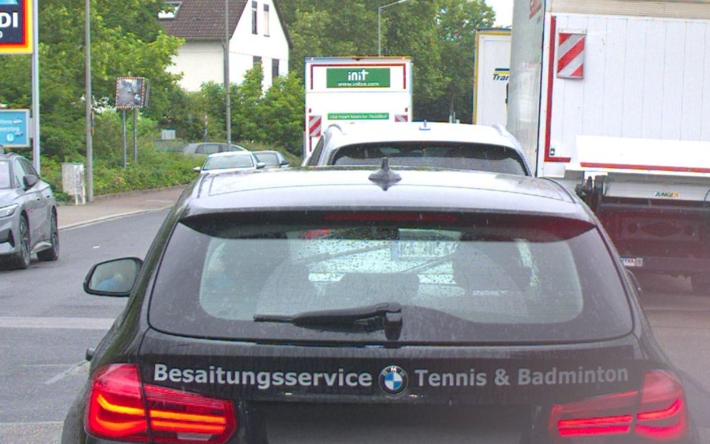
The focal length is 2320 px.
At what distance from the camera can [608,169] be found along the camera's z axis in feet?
72.9

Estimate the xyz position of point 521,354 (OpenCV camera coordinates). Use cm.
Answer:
(41, 32, 570)

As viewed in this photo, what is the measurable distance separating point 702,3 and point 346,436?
670 inches

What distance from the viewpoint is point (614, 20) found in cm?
2225

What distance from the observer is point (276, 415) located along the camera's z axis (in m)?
5.70

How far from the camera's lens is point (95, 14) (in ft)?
229

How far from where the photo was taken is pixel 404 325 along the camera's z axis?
6.38 metres

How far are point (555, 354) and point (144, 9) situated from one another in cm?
6653

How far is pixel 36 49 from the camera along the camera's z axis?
59.3m

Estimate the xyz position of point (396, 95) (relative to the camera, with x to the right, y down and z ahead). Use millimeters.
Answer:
(847, -2531, 46967)

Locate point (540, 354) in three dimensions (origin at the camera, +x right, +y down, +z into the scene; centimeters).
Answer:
(46, 33, 576)

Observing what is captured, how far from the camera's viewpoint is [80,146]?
65.9m

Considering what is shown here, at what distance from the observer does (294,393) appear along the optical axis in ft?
18.8

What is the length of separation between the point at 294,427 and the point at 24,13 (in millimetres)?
54469

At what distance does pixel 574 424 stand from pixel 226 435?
0.86 m

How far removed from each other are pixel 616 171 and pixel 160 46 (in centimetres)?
5018

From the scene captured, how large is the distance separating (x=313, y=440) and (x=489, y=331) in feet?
2.83

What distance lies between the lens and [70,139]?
65.3 metres
